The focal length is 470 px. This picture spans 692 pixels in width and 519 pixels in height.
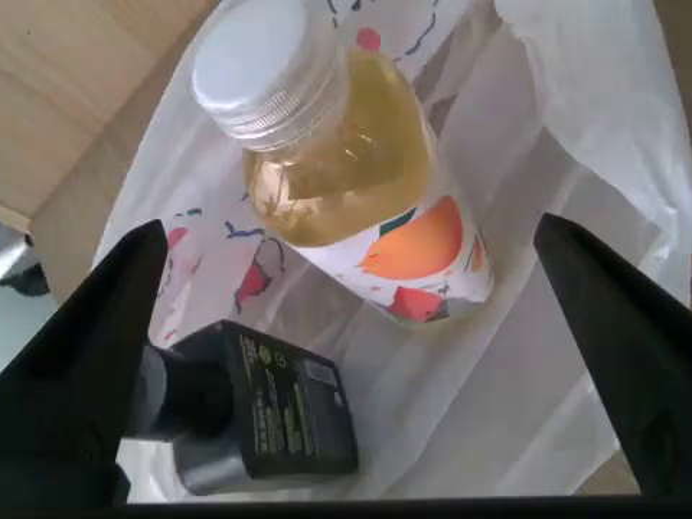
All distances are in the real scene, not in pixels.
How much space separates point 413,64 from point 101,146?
36.7cm

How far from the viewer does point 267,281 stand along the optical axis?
0.984 ft

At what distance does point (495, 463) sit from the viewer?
20.4 centimetres

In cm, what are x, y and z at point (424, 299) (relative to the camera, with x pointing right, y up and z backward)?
(3.4, -1.8, -21.1)

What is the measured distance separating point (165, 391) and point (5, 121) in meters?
0.42

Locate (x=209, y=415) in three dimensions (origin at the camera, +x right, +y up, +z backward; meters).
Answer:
(-0.050, -0.057, -0.169)

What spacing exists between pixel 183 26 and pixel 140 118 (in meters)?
0.11

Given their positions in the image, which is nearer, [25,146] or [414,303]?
[414,303]

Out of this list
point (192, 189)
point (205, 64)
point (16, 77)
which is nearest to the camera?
point (205, 64)

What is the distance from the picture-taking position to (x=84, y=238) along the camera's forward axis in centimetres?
42.5

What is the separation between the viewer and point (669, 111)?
0.20 metres

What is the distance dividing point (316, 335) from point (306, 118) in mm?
169

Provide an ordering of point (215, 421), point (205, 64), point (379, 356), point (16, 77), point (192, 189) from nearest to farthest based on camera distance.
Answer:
point (205, 64) → point (215, 421) → point (192, 189) → point (379, 356) → point (16, 77)

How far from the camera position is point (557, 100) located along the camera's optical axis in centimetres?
20.7

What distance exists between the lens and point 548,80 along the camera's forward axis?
0.21m

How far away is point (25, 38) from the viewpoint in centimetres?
40.1

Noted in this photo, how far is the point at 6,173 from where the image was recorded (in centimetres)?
45.6

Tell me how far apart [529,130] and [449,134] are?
44mm

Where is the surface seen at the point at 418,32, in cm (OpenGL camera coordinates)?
(3.6, 11.4, -24.0)

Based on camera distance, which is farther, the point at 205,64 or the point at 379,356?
the point at 379,356

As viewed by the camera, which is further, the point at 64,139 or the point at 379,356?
the point at 64,139

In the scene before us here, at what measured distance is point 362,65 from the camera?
0.493 ft

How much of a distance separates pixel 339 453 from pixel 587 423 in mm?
109
